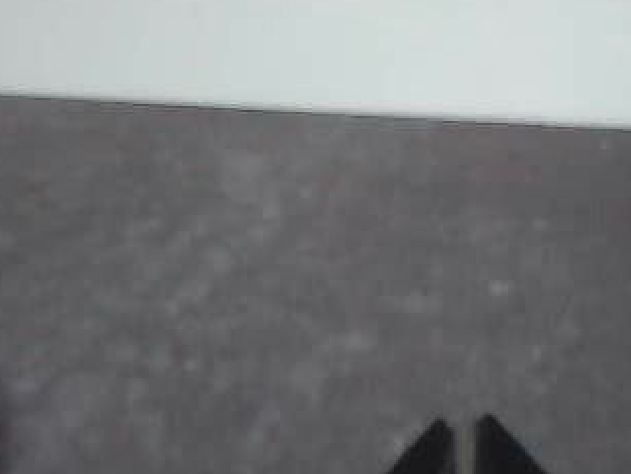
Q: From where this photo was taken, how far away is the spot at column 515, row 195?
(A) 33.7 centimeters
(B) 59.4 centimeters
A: (B) 59.4 centimeters
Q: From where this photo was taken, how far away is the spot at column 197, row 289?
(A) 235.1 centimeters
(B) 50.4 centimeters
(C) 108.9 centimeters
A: (B) 50.4 centimeters
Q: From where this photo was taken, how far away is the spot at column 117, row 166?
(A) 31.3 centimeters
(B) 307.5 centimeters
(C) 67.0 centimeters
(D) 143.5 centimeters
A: (C) 67.0 centimeters
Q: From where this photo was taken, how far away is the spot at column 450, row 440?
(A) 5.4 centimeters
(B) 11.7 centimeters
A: (B) 11.7 centimeters
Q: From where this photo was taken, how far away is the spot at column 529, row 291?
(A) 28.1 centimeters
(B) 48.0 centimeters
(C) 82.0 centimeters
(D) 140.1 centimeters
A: (B) 48.0 centimeters
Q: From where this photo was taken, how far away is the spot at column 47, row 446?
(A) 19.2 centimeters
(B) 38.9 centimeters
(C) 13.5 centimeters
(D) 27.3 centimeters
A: (B) 38.9 centimeters
